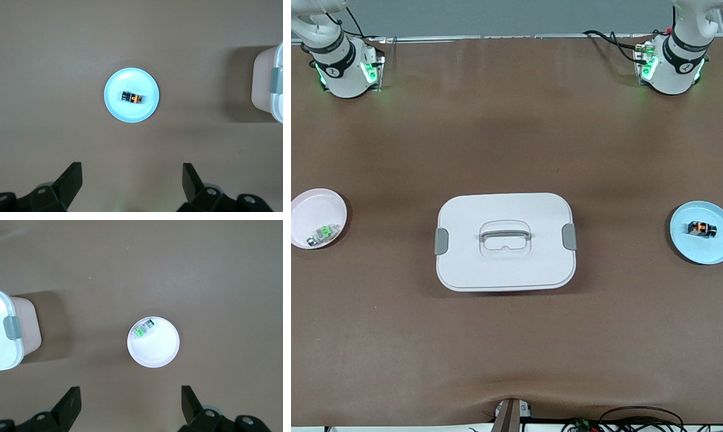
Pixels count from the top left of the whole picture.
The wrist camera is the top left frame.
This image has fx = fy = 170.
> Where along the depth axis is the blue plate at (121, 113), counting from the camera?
The camera is 60.6 cm from the blue plate at (121, 113).
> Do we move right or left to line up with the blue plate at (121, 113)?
Hmm, left.
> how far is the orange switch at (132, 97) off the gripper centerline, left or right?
Close to 2.6 cm to the left.
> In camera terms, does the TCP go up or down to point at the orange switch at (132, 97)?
It has to go up to point at the orange switch at (132, 97).
